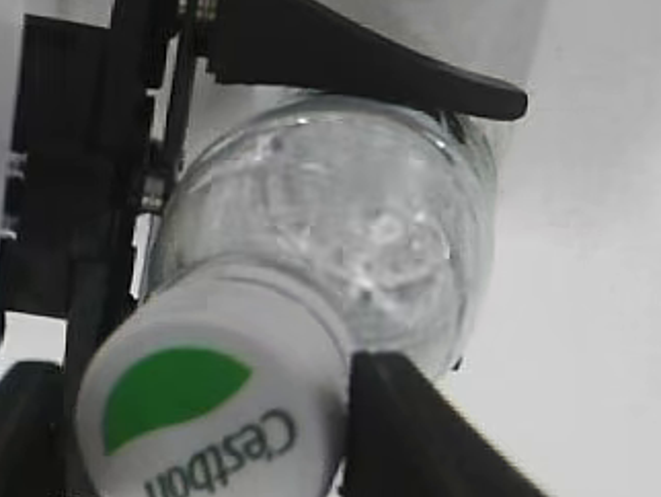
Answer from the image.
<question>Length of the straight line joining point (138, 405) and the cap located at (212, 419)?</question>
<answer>0.4 inches</answer>
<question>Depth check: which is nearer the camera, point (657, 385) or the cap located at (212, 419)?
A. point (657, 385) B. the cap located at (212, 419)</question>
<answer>B. the cap located at (212, 419)</answer>
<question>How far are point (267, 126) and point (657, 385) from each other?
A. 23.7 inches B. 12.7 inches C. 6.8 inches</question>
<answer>C. 6.8 inches</answer>
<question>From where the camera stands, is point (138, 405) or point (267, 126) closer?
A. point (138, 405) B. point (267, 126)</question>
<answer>A. point (138, 405)</answer>
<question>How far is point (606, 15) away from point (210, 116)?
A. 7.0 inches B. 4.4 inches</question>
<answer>B. 4.4 inches</answer>
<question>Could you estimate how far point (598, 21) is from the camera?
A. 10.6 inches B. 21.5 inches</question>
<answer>A. 10.6 inches</answer>
